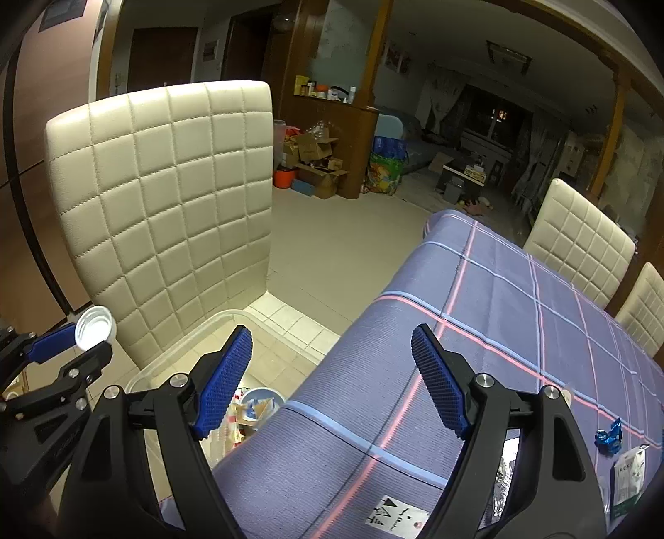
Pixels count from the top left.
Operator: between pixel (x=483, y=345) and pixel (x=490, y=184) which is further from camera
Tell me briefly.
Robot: Pixel (x=490, y=184) is further.
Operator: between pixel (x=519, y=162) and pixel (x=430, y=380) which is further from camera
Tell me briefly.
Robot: Pixel (x=519, y=162) is further.
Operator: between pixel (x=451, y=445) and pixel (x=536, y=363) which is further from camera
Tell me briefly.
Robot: Pixel (x=536, y=363) is further.
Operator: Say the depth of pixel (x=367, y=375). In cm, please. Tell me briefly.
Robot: Pixel (x=367, y=375) sits about 20 centimetres away.
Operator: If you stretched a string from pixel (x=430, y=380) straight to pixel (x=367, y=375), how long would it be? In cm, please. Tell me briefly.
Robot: About 12 centimetres, straight-line.
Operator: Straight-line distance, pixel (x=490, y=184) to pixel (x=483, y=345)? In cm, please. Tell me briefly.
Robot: It comes to 558 centimetres.
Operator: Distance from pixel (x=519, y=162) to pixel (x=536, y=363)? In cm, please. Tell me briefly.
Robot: Just about 579 centimetres.
